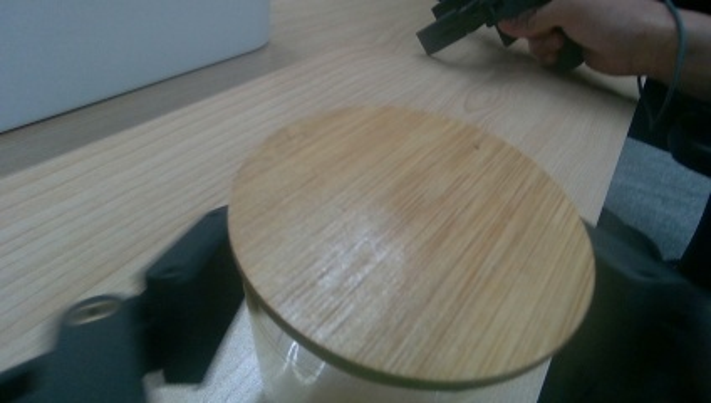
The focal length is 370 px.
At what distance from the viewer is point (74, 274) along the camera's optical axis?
0.14 metres

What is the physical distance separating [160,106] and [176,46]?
4.6 cm

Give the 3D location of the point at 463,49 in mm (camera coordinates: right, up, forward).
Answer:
(107, 150, 358)

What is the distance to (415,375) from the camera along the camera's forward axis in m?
0.04

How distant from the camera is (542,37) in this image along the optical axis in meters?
0.31

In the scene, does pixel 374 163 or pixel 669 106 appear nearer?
pixel 374 163

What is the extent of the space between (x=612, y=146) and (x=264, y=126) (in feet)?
0.80

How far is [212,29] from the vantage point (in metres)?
0.26

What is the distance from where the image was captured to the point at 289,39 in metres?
0.33

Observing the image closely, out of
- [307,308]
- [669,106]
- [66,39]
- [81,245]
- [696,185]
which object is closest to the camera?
[307,308]

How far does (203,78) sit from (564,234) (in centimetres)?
26.3

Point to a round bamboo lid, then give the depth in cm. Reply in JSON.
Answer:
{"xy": [403, 244], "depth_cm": 5.9}

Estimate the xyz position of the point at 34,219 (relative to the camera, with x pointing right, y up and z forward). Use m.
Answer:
(-0.142, -0.008, 0.159)

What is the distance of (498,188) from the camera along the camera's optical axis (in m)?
0.07

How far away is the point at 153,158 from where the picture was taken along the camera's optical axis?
0.641ft

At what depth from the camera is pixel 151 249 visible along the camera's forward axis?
0.507ft

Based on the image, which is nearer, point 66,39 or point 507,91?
point 66,39

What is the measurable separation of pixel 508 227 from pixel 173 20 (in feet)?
0.83
